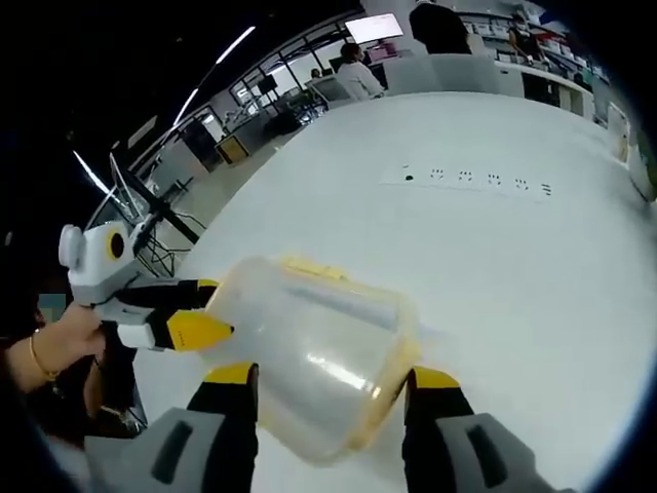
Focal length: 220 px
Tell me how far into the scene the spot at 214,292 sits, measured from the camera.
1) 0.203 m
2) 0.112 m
1
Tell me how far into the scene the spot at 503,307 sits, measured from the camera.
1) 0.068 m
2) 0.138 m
2
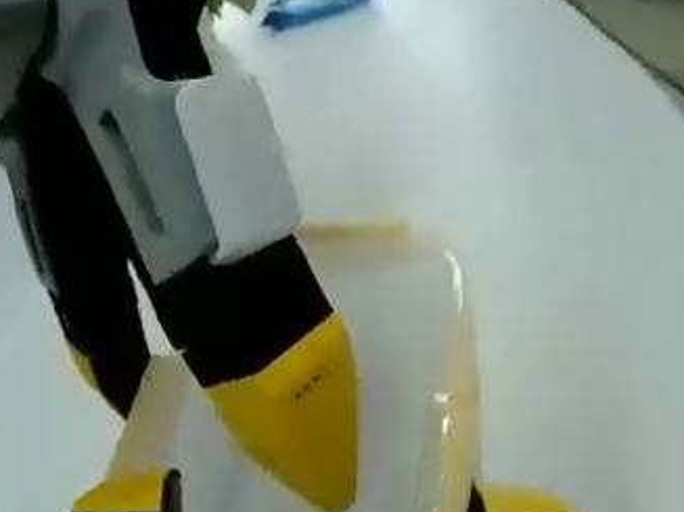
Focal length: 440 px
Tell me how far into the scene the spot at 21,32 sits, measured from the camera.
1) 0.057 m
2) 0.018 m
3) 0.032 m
1
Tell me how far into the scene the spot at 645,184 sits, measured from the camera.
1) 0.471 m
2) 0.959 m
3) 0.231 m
3
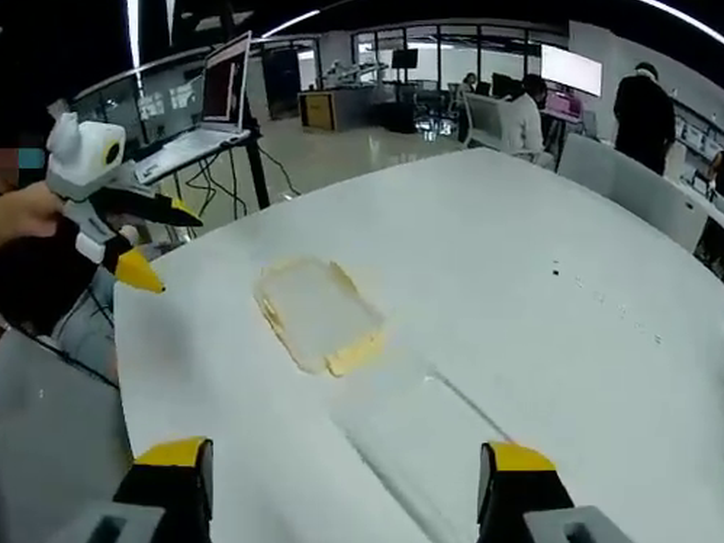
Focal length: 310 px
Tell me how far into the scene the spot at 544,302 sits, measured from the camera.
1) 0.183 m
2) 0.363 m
2
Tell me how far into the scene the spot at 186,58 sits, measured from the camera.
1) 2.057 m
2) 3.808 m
2
